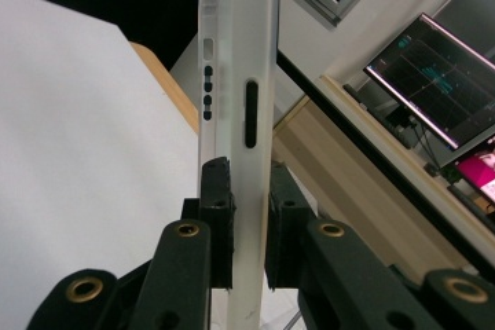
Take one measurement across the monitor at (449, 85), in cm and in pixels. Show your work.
Physical size ≈ 59.2 cm
Edge pixels: (395, 39), (493, 123)
Size in the image = √((493 - 395)² + (123 - 39)²) = 129 px
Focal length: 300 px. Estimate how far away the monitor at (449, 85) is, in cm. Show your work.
Depth = focal length · physical size / size in the image = 300 · 59.2 / 129 = 137.7 cm
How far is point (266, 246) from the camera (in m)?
0.084
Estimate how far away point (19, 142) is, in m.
0.269
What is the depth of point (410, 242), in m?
1.208
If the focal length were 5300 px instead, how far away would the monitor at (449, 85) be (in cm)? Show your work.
Depth = focal length · physical size / size in the image = 5300 · 59.2 / 129 = 2432.2 cm
